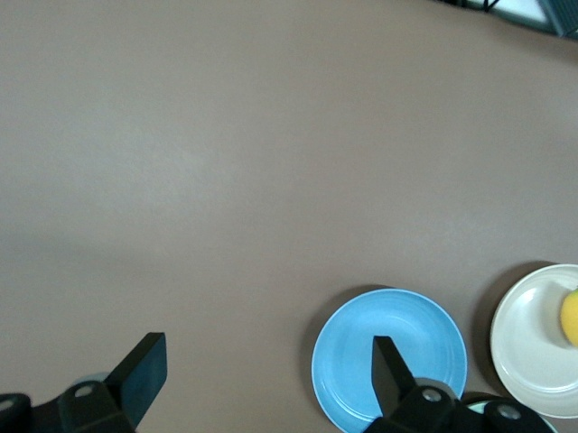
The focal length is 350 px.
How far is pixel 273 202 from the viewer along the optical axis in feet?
1.507

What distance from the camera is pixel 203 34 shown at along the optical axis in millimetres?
456

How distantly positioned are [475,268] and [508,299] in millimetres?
55

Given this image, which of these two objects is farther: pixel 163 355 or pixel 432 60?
pixel 432 60

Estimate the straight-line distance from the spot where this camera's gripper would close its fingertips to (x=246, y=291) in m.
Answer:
0.299

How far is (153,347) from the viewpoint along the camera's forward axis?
13.9 centimetres

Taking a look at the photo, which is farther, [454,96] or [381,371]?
[454,96]

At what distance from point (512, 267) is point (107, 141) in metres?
0.564

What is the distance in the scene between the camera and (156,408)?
45.3cm

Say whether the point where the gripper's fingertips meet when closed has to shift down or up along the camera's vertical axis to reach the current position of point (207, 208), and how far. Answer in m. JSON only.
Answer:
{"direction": "up", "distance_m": 0.077}

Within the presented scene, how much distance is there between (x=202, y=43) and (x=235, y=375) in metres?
0.438

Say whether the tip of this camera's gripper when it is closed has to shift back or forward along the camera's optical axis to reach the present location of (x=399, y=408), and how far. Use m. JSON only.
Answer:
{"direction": "back", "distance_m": 0.064}

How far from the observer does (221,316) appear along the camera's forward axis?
45.7cm

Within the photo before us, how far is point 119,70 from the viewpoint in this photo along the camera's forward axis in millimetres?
451

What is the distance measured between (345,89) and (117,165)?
1.030ft

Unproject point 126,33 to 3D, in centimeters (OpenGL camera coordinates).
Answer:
(-21.5, 24.3, -45.2)

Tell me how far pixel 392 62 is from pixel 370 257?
0.262m

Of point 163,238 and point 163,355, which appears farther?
point 163,238

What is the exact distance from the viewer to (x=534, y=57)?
47.3 cm

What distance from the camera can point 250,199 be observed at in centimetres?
45.8

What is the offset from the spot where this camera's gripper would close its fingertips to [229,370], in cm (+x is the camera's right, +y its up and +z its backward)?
(-7.1, -13.5, -29.3)

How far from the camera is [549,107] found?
0.474 metres

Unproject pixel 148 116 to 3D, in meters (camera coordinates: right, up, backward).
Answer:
(-0.186, 0.135, -0.453)

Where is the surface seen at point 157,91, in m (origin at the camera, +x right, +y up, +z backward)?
(-0.175, 0.168, -0.453)

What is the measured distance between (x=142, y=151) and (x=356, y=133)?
0.922 feet
